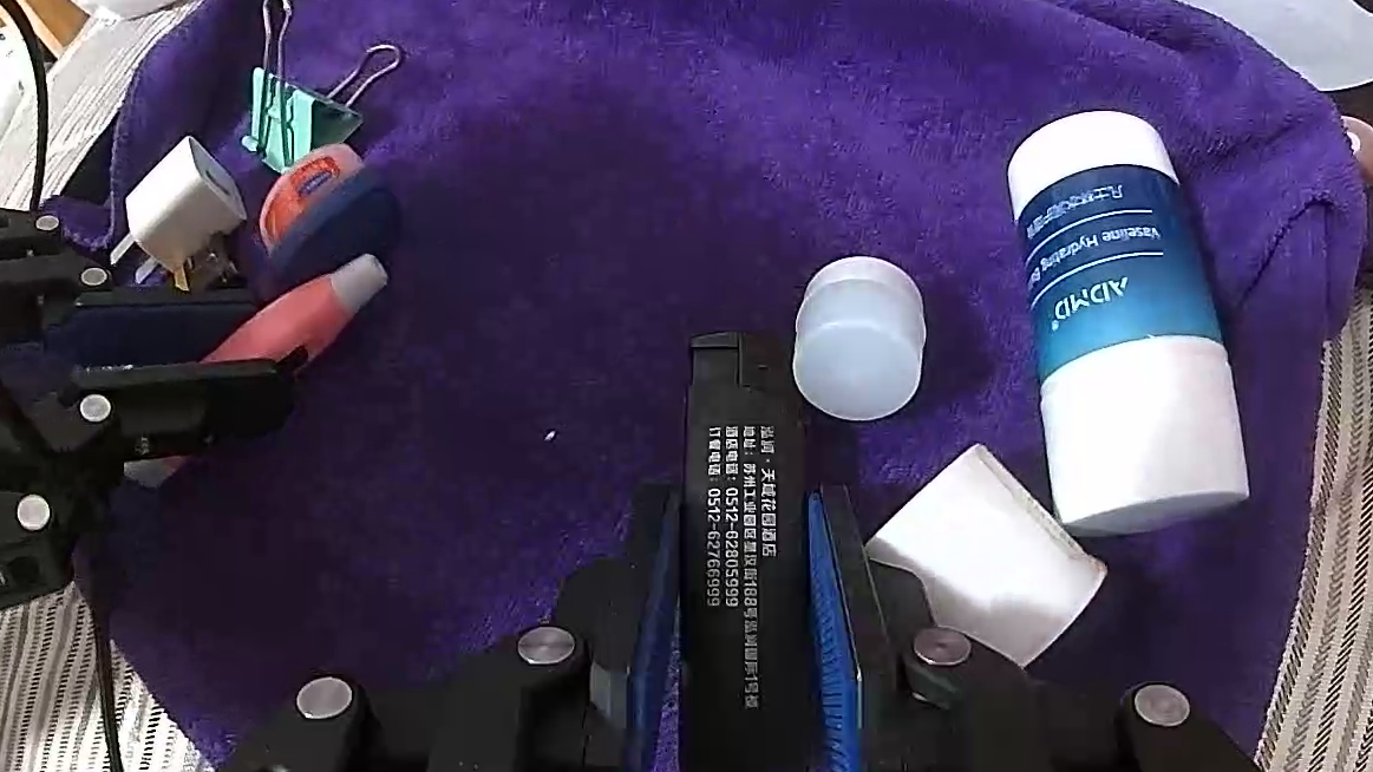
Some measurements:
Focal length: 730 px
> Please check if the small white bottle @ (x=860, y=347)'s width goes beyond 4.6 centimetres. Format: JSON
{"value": false}
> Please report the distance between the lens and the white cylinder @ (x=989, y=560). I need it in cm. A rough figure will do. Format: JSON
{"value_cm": 10}
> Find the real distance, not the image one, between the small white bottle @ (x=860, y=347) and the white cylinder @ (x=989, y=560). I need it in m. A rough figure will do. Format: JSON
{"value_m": 0.04}
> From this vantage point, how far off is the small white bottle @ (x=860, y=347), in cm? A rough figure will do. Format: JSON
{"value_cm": 12}
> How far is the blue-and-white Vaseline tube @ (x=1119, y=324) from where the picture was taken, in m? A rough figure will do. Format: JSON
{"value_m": 0.10}
